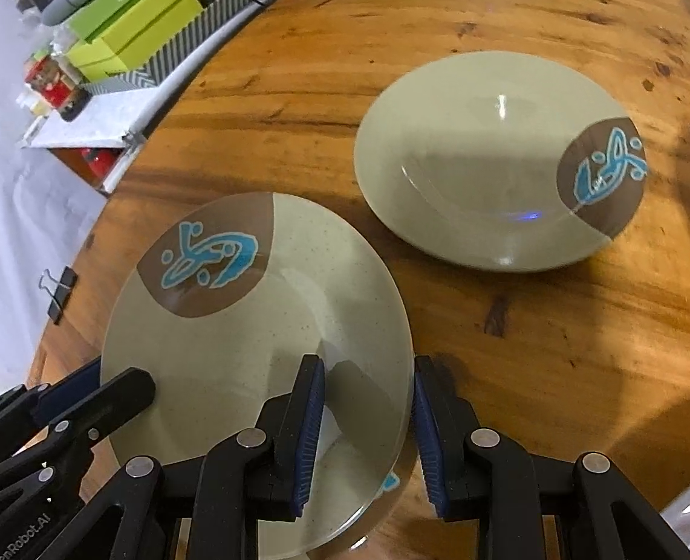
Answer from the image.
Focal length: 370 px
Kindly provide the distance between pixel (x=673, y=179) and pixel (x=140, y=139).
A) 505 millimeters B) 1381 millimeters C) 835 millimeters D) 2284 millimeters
A
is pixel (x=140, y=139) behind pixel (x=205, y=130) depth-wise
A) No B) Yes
B
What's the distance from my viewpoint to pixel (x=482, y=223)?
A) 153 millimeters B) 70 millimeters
A
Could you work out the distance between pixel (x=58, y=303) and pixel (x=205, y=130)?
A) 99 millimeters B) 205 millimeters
B
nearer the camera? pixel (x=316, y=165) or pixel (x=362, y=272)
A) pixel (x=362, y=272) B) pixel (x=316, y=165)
A
